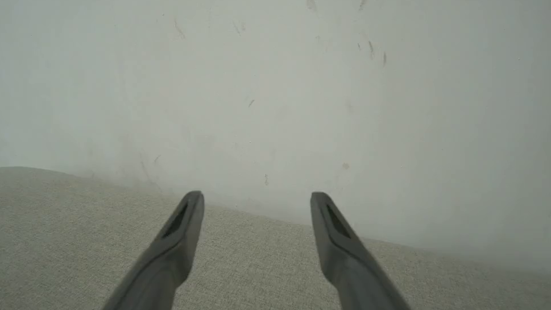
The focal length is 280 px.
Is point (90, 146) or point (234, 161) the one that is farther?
point (90, 146)

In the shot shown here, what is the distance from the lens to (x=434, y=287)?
26.2 cm

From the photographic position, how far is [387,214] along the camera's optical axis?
441mm

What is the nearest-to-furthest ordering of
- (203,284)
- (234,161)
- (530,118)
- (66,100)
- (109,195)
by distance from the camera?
(203,284) → (530,118) → (109,195) → (234,161) → (66,100)

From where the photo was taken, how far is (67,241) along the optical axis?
0.27 meters

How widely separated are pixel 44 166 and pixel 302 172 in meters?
0.68

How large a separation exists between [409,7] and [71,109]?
63.6 centimetres

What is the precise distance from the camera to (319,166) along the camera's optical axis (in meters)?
0.45

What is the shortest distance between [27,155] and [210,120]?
591 mm

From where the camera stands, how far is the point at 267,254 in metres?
0.29

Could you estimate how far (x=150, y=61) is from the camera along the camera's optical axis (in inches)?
18.21

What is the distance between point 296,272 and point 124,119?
453 mm

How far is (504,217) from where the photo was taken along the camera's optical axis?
391 millimetres

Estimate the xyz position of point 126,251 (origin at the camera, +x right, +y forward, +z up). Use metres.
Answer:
(-0.149, 0.268, -0.096)

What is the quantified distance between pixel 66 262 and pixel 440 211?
466mm

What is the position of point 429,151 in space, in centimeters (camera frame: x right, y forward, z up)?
(20.5, 38.7, 0.4)

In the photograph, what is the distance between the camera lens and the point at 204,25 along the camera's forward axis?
0.41 meters

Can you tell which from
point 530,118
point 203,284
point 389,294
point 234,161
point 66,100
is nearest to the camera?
point 389,294

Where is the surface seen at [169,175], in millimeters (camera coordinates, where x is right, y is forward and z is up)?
(-214, 555, -42)

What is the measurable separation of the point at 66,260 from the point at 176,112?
299 millimetres

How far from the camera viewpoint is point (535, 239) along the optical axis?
0.39 meters

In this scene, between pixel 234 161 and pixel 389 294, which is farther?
pixel 234 161
